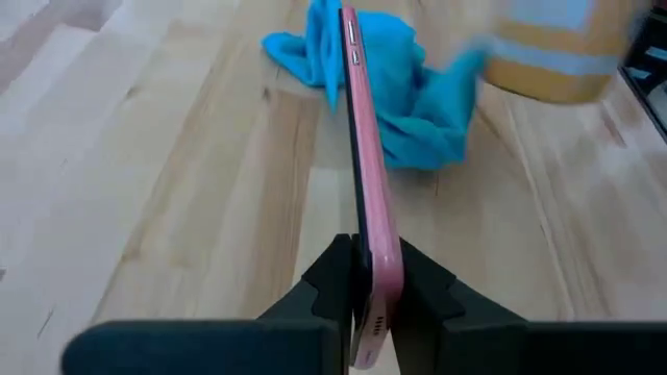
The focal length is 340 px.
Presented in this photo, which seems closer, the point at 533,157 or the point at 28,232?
the point at 28,232

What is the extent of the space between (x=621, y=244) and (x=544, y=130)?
0.409 ft

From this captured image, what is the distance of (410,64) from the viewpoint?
0.904 ft

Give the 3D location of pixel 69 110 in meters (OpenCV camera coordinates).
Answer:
(-0.181, -0.054, 0.226)

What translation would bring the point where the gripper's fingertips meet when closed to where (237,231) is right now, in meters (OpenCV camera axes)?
(-0.071, 0.006, 0.095)

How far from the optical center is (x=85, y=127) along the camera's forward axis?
22.2cm

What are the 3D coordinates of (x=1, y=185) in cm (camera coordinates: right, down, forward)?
(-18.9, -0.3, 18.9)

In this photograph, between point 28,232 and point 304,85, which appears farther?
point 304,85

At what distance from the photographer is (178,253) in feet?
0.623

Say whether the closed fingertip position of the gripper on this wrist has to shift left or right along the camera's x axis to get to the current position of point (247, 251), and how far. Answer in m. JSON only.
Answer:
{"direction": "left", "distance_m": 0.063}

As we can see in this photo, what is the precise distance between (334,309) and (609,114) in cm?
46.3

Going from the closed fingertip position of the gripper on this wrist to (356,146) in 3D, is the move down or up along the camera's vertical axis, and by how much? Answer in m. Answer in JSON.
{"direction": "up", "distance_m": 0.033}

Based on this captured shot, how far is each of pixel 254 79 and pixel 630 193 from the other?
1.172 feet

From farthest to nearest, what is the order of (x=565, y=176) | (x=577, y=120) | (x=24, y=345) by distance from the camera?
(x=577, y=120) > (x=565, y=176) > (x=24, y=345)

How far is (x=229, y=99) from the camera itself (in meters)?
0.264

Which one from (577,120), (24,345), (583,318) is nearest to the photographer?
(24,345)

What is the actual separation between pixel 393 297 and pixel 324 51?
0.245 metres

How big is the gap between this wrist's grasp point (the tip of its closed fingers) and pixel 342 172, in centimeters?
14.3

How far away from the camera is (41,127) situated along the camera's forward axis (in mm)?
214

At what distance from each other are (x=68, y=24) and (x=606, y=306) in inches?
18.26

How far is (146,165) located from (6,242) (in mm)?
78

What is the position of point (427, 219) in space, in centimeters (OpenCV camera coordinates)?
(6.5, 2.0, 24.2)

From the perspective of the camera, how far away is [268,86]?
11.10 inches

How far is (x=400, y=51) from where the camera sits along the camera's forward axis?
0.886 feet

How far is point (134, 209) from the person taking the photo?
19.8 cm

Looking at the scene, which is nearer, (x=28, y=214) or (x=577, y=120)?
(x=28, y=214)

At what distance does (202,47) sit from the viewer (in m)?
0.292
